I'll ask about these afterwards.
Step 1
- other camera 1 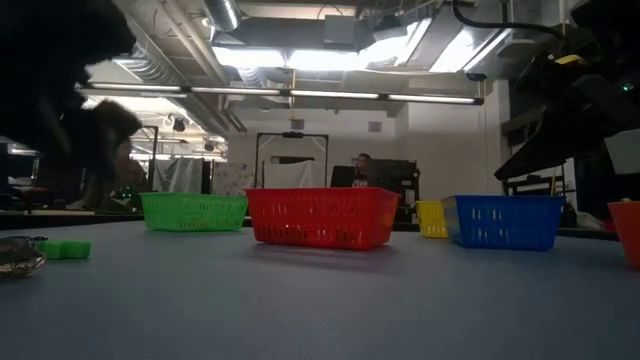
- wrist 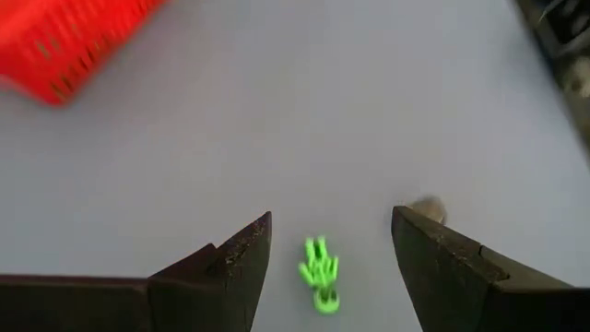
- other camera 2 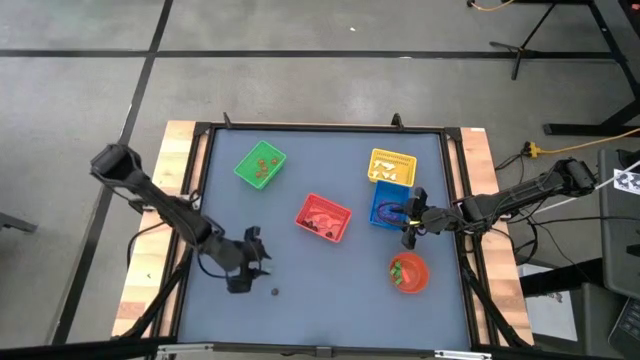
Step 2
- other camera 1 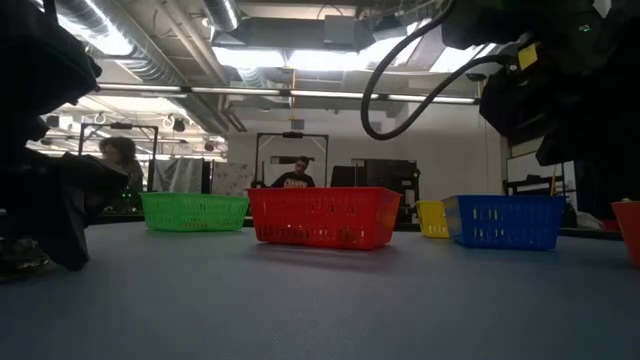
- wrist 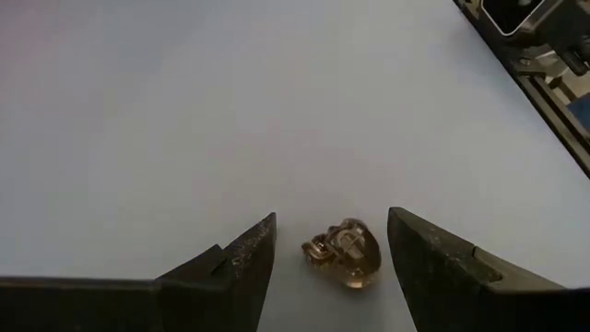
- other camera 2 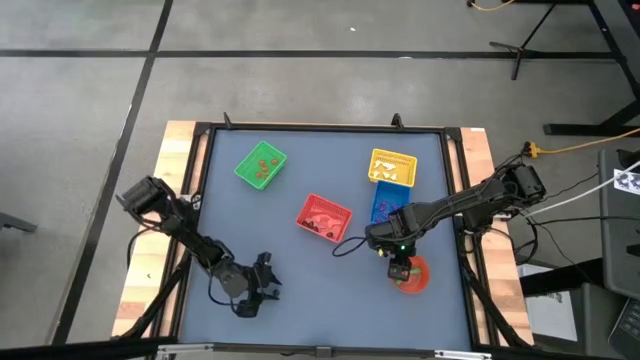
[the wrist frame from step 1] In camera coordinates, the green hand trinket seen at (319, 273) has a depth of 0.149 m.
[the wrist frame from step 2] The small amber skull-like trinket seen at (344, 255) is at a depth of 0.098 m.
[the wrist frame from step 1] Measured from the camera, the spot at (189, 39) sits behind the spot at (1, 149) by 0.052 m.
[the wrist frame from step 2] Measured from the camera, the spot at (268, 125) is 0.136 m away.
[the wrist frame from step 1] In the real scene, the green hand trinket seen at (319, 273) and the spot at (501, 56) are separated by 0.251 m, point to point.
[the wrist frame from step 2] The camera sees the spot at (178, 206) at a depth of 0.108 m.
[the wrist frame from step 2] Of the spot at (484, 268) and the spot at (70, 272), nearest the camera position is the spot at (484, 268).
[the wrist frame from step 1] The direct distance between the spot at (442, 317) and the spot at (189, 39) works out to 0.225 m.
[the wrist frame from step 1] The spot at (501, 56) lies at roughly 0.259 m from the camera.
